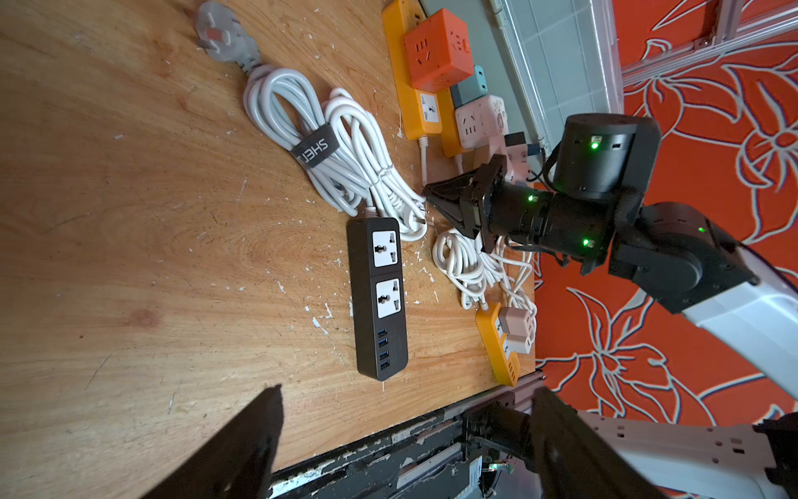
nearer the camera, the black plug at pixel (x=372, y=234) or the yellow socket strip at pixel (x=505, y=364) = black plug
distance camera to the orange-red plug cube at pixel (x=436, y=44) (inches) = 12.6
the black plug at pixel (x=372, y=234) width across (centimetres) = 5.6
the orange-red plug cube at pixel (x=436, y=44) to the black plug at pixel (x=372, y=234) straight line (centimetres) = 21.9
